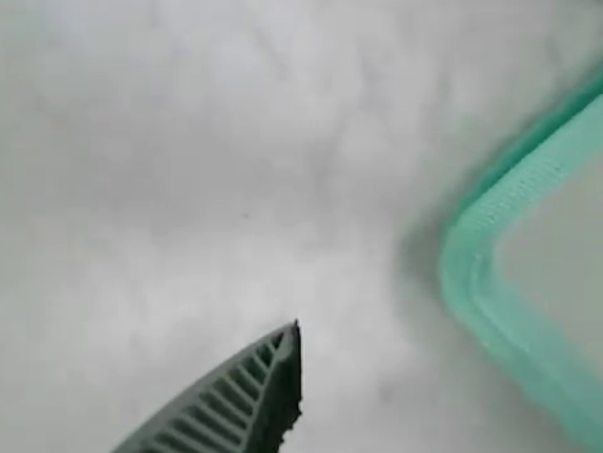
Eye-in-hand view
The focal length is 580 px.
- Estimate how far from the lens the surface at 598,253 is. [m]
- about 0.156 m
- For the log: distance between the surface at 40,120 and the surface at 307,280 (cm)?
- about 7.8 cm
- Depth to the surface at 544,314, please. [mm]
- about 162 mm
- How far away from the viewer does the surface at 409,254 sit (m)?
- about 0.156 m
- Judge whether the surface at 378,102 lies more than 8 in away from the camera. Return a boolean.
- false
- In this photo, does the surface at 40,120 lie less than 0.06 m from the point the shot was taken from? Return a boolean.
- false
